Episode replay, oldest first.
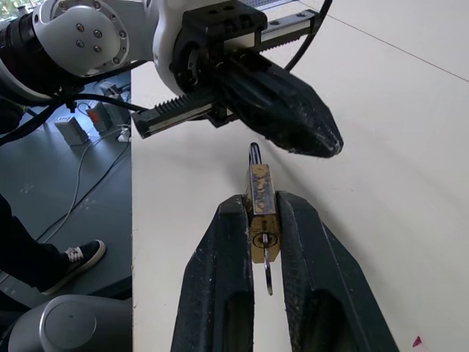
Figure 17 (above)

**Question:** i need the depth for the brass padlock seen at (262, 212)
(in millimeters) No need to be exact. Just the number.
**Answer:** 87

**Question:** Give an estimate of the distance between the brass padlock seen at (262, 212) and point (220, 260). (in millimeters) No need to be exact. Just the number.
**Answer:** 25

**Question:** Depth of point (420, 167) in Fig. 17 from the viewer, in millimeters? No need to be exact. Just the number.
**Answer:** 224

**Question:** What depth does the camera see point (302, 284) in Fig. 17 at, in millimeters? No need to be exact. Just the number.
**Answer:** 63

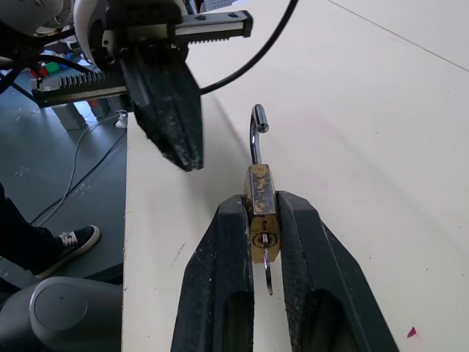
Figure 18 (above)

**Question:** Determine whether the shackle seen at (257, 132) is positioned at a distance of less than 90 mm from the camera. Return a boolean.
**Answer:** False

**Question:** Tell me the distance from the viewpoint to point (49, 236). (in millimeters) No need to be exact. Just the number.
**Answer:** 953

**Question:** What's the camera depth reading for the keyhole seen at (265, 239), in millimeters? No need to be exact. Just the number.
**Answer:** 90

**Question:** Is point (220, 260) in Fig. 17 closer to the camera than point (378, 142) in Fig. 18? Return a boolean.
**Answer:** True

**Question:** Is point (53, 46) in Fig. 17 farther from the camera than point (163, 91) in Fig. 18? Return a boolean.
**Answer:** True

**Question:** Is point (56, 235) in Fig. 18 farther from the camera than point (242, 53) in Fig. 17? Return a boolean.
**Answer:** True

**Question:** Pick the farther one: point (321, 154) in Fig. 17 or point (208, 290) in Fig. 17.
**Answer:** point (321, 154) in Fig. 17

